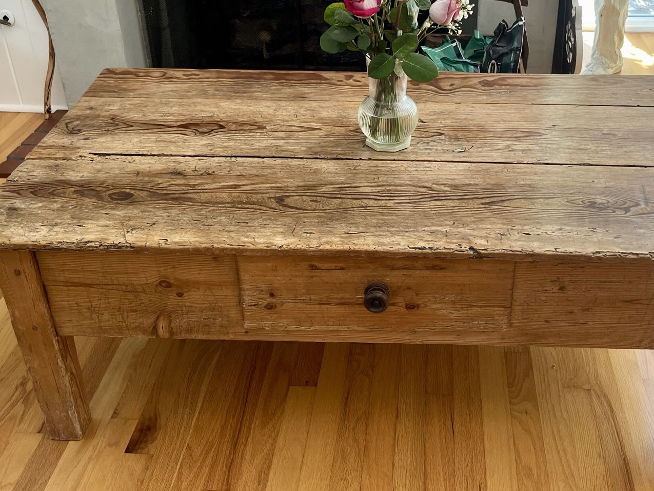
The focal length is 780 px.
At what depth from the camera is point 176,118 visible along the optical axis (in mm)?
1746

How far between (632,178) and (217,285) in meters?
0.80

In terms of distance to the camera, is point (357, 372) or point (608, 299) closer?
point (608, 299)

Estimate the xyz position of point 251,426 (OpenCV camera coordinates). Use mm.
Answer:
(-155, 376, 1660)

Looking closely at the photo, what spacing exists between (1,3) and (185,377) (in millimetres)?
1860

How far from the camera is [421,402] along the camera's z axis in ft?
5.54

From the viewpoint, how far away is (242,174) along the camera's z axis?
1490 millimetres

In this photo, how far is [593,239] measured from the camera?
1245 millimetres

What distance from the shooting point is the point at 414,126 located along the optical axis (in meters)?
1.55

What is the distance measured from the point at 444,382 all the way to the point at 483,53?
1134 mm

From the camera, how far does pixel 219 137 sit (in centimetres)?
165

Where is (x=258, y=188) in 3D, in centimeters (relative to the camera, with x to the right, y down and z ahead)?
(-13, -10, 144)

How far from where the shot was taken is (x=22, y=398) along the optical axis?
1.76 meters

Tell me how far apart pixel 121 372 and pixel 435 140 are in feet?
2.90

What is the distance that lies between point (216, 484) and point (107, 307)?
399 millimetres

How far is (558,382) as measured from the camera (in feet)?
5.68

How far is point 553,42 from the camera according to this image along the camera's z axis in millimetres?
2688

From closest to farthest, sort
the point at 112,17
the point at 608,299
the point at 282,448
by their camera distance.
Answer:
1. the point at 608,299
2. the point at 282,448
3. the point at 112,17

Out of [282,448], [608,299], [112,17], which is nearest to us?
[608,299]

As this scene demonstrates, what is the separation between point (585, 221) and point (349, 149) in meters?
0.51

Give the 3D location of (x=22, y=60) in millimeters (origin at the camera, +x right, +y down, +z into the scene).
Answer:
(-1163, -712, 3052)

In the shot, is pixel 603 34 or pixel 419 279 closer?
pixel 419 279

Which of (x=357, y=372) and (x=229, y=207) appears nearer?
(x=229, y=207)
